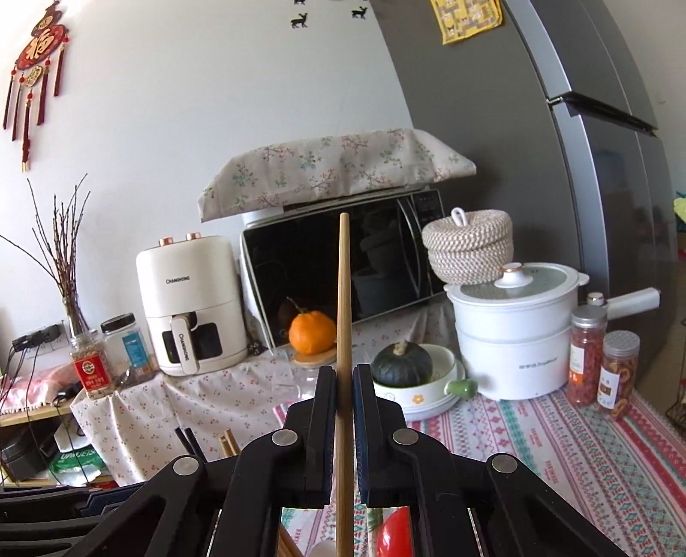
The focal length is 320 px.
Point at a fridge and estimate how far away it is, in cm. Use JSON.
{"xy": [544, 99], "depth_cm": 49.9}
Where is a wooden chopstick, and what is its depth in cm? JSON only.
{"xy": [344, 343], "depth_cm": 13.2}
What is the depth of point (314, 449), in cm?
7.5
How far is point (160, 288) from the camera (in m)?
0.596
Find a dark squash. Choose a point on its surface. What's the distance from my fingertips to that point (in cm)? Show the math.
Where the fingertips would meet: pixel (347, 375), depth ≈ 12.9 cm
Dark squash: pixel (403, 364), depth ≈ 49.1 cm
Forward = object depth - fingertip depth = 49.1 - 12.9 = 36.2 cm
Right of the fingertips ≈ 9.3 cm
Down from the fingertips ≈ 8.5 cm
Straight-line distance = √(forward² + right² + down²) = √(36.2² + 9.3² + 8.5²) = 38.3 cm
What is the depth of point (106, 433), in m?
0.531
